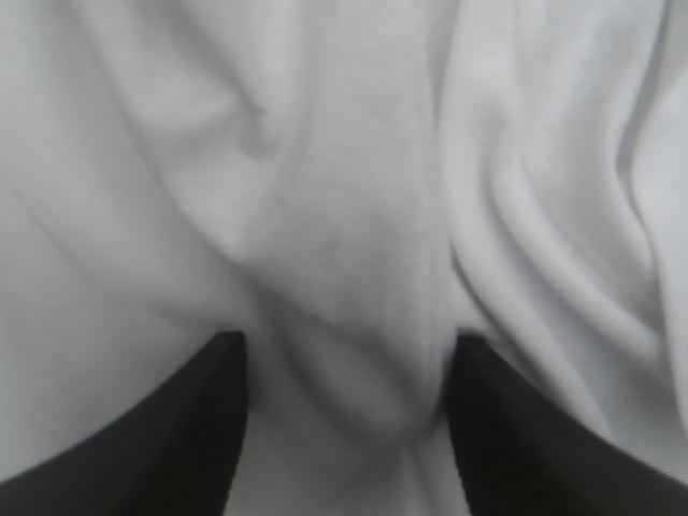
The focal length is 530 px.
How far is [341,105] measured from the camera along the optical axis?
0.332 ft

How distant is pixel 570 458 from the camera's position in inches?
2.88

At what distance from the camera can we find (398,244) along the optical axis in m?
0.108

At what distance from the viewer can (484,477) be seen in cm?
9.7

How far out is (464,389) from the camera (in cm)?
10.8

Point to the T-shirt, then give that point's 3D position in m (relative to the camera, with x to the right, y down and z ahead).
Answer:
(324,161), at (-0.004, -0.014, 0.105)

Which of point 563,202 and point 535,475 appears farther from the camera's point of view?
point 563,202

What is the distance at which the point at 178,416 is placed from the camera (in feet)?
0.274

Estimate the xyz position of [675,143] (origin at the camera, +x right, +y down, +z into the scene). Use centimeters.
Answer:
(6.3, -1.7, 10.2)

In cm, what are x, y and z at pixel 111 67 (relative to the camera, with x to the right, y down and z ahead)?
(-4.3, -3.1, 10.0)

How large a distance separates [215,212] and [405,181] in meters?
0.039

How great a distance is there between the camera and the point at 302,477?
0.421 feet

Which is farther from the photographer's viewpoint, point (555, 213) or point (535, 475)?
point (555, 213)

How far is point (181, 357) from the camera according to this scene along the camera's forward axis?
0.389ft

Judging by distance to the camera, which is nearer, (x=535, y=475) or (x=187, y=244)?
(x=535, y=475)

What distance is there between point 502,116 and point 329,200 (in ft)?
0.121

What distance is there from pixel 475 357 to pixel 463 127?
4.5 cm
